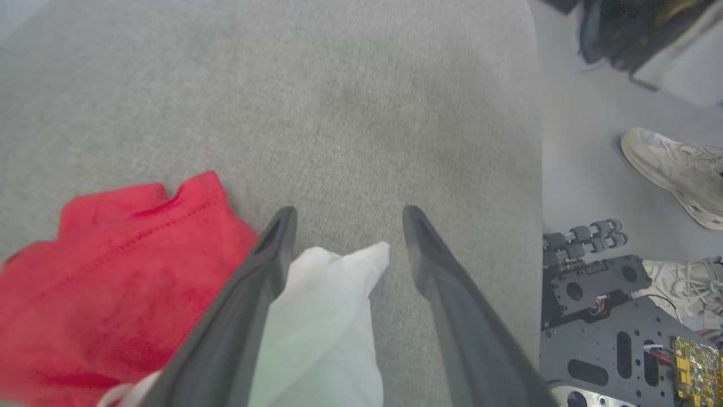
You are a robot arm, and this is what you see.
Question: Identify the one closer to the camera: the surface at x=131, y=182 or the surface at x=534, y=152.
Answer: The surface at x=131, y=182

Question: Between the surface at x=456, y=17 and the surface at x=136, y=338, which is at greater depth?
Answer: The surface at x=456, y=17

Question: Report the point-to-point distance between the surface at x=486, y=236 and the surface at x=456, y=17.
Answer: 0.220 meters

Question: What distance separates the surface at x=375, y=216 from the camera?
Answer: 0.176 meters

Question: Camera-to-surface at x=132, y=90 range?
Answer: 0.194 meters

Question: the depth at the surface at x=486, y=236?
Answer: 0.187 meters

